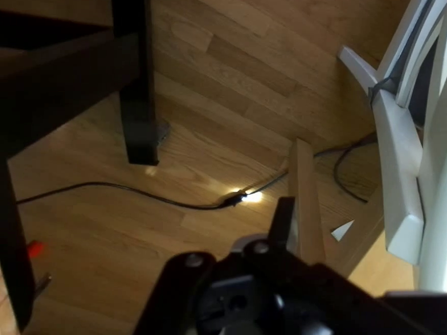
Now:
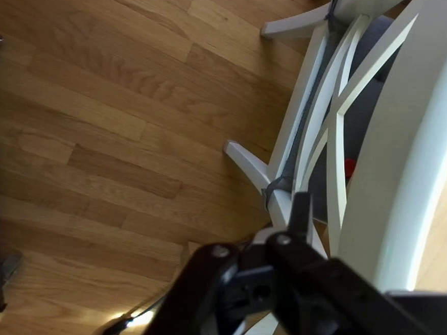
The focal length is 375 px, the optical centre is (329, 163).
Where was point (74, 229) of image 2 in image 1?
[208, 110]
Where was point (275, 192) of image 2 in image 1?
[381, 91]
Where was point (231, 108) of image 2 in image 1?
[350, 12]
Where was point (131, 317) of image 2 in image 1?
[245, 194]
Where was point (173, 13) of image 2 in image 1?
out of view
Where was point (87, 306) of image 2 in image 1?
[213, 177]
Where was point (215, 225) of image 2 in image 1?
[321, 128]
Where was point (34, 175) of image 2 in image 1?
[181, 59]
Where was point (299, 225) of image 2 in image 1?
on the gripper
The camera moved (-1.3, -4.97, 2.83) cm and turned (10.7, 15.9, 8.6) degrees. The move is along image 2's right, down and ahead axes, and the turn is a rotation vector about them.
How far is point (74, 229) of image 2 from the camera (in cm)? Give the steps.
In image 1: (208, 110)
Lens distortion: small
Corrected for the turn = (208, 110) rotated by (-10.7, -15.9, -8.6) degrees = (77, 208)
Disparity in y = 208 - 229 = -21 px
Pixels from centre = 208 - 163 = 45 px
Depth = (focal length × move down - pixels from centre × move ahead) / disparity = (375 × (-4.97) - 45 × 2.83) / (-21) = (-1863.75 - 127.35) / (-21) = -1991.1 / (-21) = 94.8 cm
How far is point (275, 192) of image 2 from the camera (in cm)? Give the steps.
In image 1: (381, 91)
Lens distortion: small
Corrected for the turn = (381, 91) rotated by (-10.7, -15.9, -8.6) degrees = (270, 163)
Disparity in y = 163 - 192 = -29 px
Pixels from centre = 163 - 163 = 0 px
Depth = (focal length × move down - pixels from centre × move ahead) / disparity = (375 × (-4.97) - 0 × 2.83) / (-29) = (-1863.75 - 0) / (-29) = -1863.75 / (-29) = 64.3 cm
